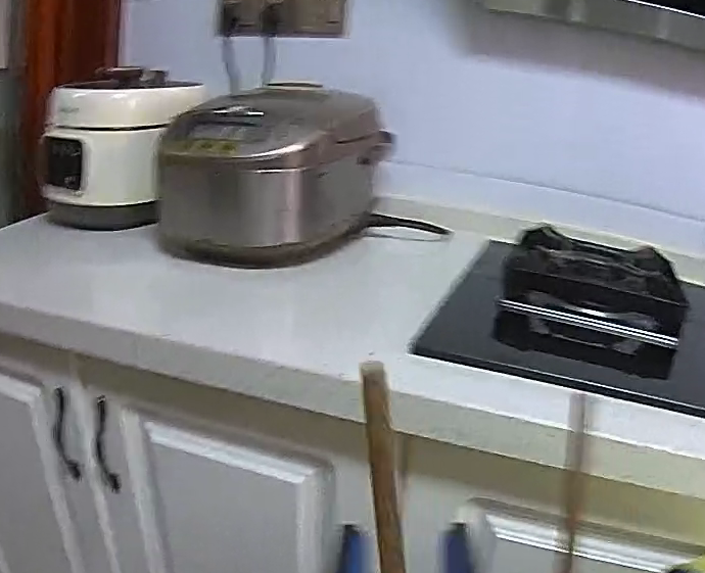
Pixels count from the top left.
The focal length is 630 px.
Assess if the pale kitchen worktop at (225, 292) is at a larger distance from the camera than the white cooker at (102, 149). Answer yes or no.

No

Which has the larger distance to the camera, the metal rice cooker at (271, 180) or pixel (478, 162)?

pixel (478, 162)

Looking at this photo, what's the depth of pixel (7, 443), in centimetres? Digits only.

78

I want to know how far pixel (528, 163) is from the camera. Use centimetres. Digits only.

100

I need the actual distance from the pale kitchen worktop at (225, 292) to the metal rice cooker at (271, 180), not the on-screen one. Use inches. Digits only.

6

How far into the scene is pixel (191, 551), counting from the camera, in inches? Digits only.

28

